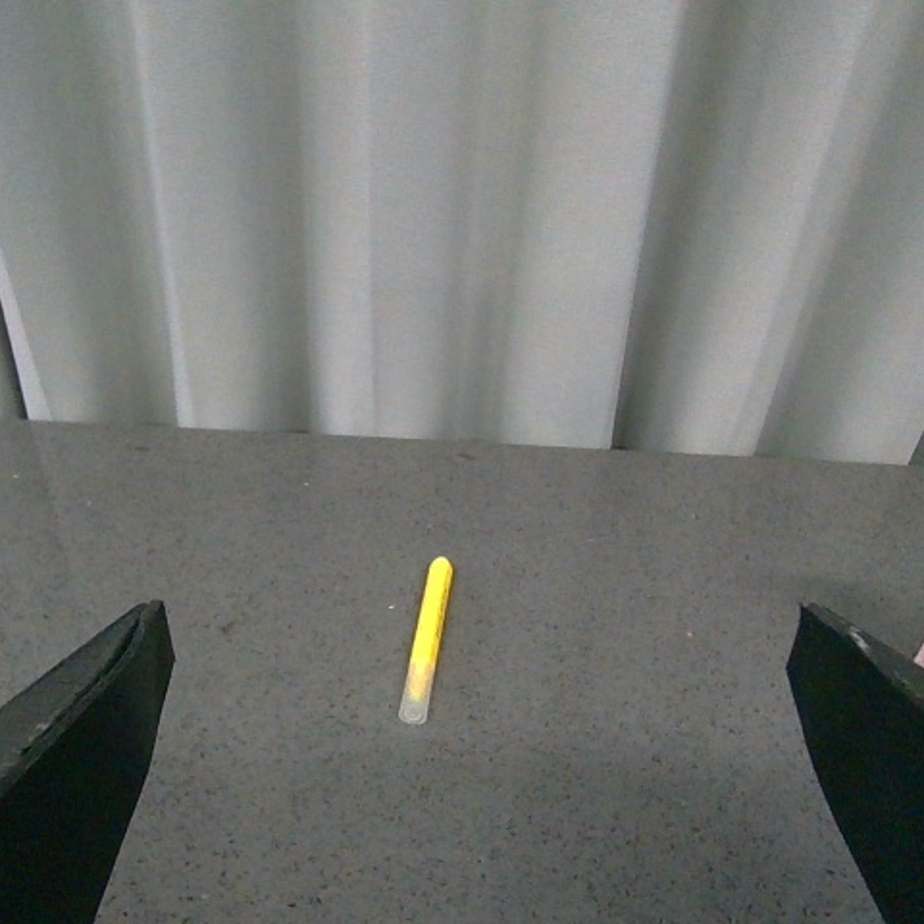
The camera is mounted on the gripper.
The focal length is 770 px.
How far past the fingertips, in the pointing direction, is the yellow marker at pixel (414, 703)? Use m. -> 0.227 m
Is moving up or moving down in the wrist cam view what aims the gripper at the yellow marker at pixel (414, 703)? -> Down
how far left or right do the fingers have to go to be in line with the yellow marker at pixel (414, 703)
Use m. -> 0.002 m left
